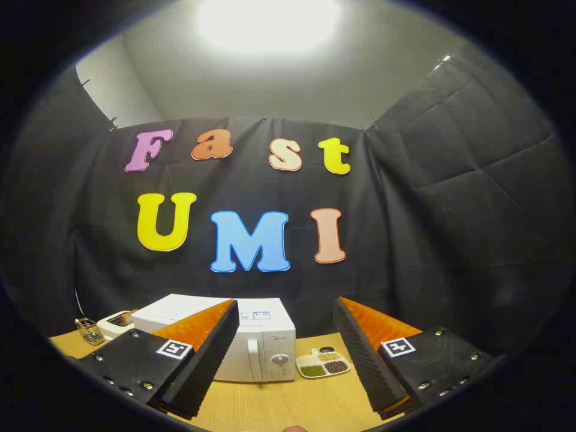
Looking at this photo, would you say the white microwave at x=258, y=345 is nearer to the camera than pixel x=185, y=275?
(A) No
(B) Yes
B
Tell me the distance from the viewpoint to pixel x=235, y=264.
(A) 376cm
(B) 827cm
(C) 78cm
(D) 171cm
C
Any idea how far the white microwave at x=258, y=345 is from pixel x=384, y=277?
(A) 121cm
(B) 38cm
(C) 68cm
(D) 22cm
C
